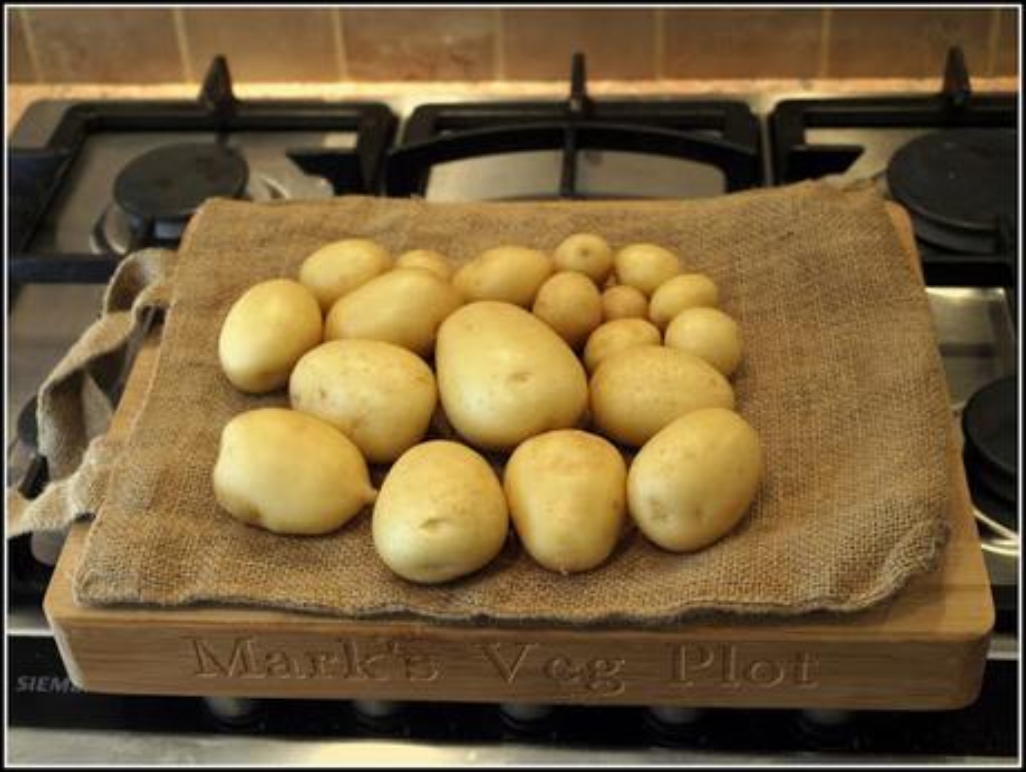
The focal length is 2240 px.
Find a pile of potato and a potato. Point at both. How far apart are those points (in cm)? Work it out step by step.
Pile of potato: at (496, 391), depth ≈ 98.0 cm
Potato: at (288, 474), depth ≈ 95.9 cm
Gap in the image plane ≈ 9.5 cm
Depth gap = 98.0 - 95.9 = 2.1 cm
Distance = sqrt(gap in the image plane^2 + depth gap^2) = sqrt(9.5^2 + 2.1^2) = 9.7 cm
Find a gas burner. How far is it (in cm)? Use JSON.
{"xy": [957, 188], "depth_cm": 120.7}
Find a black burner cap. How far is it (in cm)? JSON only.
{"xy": [179, 179], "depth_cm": 125.6}
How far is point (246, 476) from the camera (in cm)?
96.1
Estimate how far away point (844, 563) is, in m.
0.929
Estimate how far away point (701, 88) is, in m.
1.372
